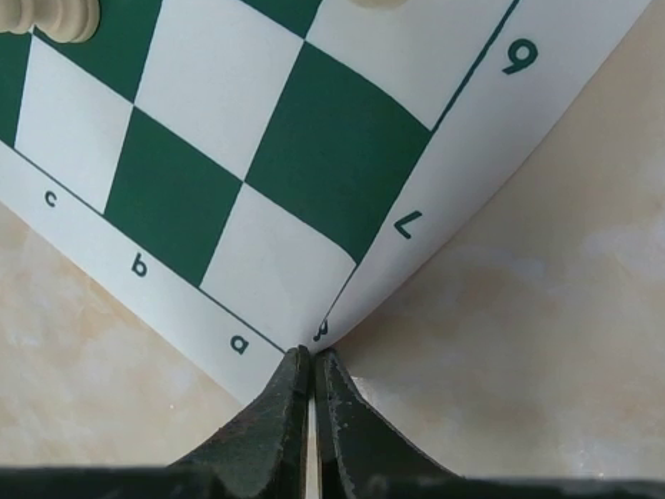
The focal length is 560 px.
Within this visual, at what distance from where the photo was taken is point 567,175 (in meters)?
0.11

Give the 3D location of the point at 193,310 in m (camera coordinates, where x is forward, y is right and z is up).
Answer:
(0.164, -0.041, -0.018)

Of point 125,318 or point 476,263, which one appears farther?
point 125,318

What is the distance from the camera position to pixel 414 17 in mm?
115

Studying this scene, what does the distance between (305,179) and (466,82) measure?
1.70 inches

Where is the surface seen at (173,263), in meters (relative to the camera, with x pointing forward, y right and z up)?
(0.162, -0.046, -0.004)

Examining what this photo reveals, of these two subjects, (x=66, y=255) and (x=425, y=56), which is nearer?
(x=425, y=56)

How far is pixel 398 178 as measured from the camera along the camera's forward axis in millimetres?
126

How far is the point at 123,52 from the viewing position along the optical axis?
0.15 metres

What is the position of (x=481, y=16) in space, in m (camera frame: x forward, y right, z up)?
(0.109, 0.028, 0.044)

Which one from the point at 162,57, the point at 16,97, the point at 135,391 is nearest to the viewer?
the point at 162,57

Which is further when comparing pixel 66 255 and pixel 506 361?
pixel 66 255

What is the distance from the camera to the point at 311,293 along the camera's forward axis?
145 millimetres

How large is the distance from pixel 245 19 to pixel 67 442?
17.7 centimetres

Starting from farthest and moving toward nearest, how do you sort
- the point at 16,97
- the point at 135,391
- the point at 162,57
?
1. the point at 135,391
2. the point at 16,97
3. the point at 162,57

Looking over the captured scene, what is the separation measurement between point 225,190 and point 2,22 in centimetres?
6.5

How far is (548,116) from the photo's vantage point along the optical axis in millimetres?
110

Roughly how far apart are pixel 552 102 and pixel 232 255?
0.285ft

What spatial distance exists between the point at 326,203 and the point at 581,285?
59 millimetres

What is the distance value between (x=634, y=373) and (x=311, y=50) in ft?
0.32

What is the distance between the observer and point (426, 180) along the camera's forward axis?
12.3 centimetres

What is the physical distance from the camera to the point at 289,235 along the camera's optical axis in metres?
0.14

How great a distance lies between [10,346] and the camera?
0.21 metres
